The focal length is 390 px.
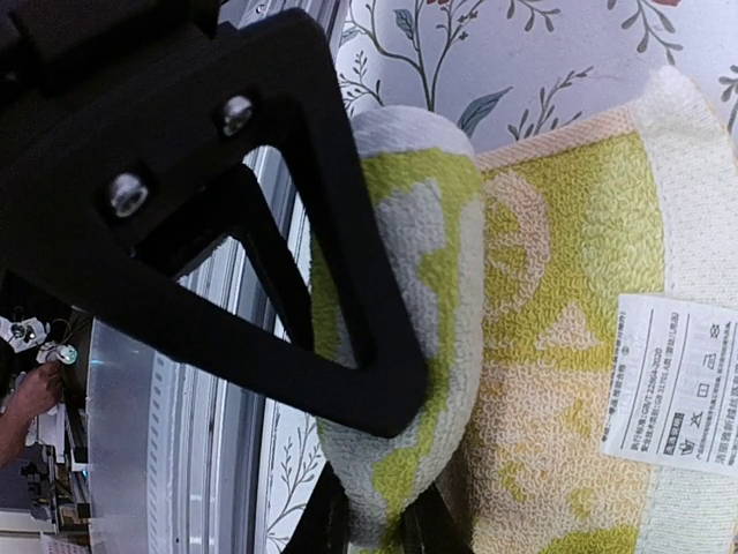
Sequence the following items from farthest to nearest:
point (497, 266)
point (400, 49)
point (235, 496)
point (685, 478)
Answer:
point (235, 496), point (400, 49), point (497, 266), point (685, 478)

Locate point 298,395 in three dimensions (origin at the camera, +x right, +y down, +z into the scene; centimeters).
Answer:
(-1.2, 2.0, 6.1)

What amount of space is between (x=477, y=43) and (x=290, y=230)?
0.114 metres

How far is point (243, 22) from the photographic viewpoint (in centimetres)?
31.1

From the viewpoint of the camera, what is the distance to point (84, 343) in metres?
0.696

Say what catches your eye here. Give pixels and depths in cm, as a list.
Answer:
- small yellow-green-and-cream towel (565, 266): 9.0 cm
- tight roll (432, 266): 7.5 cm

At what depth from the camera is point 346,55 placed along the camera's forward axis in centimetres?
17.9

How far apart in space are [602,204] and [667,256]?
2.1 centimetres

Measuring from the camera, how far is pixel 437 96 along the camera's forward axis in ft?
0.432

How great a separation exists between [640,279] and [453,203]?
0.048m

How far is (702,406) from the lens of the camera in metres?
0.061

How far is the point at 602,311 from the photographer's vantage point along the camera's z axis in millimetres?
81

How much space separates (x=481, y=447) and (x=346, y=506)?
4.1 centimetres

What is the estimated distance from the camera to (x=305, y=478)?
0.456 feet

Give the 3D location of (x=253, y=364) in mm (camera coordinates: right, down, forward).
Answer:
(-18, 14, 57)

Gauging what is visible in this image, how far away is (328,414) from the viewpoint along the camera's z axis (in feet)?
0.210

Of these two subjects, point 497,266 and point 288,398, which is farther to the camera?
point 497,266

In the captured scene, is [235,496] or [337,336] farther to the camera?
[235,496]
